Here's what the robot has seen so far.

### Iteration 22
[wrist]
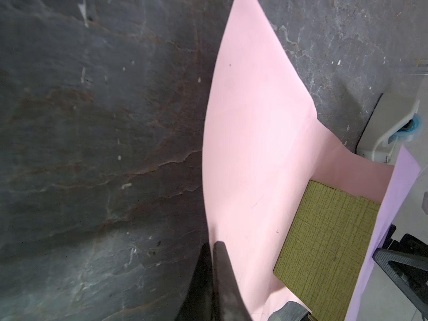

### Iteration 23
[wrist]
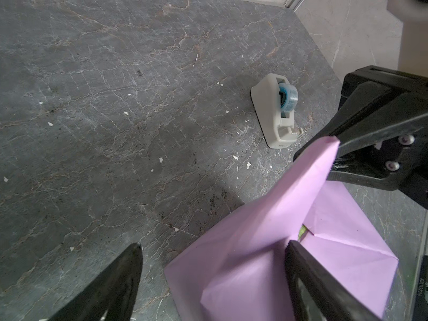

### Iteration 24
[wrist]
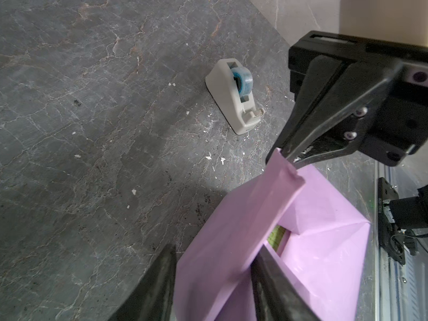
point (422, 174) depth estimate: 63.2 centimeters.
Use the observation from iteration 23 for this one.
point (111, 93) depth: 21.9 centimeters.
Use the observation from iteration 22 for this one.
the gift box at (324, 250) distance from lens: 20.4 centimeters.
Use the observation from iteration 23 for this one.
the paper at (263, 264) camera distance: 8.6 centimeters.
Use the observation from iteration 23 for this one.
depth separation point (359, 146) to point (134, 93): 11.9 centimeters.
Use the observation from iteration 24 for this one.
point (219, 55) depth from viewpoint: 37.6 centimeters.
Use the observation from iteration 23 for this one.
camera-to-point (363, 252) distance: 11.4 centimeters.
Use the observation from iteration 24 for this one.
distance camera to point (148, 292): 6.4 centimeters.
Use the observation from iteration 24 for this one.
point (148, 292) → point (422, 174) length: 94.3 centimeters.
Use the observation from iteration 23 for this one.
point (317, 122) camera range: 41.4 centimeters.
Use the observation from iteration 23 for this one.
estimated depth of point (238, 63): 35.1 centimeters.
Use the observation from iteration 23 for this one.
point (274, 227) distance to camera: 8.4 centimeters.
